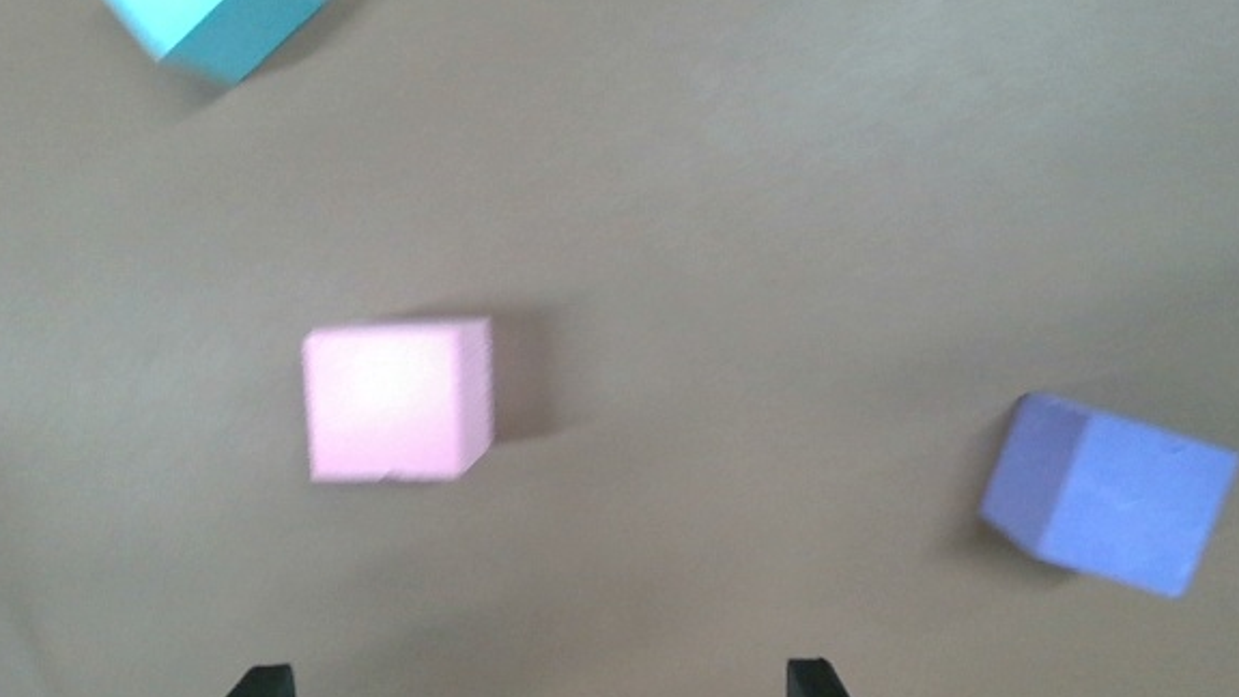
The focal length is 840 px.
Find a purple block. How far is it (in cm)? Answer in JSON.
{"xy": [1108, 495], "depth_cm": 32.2}
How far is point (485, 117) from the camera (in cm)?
37.5
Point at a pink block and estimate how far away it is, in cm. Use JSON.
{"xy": [396, 392], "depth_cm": 33.3}
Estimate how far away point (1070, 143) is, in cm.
35.6
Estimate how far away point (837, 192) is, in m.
0.367
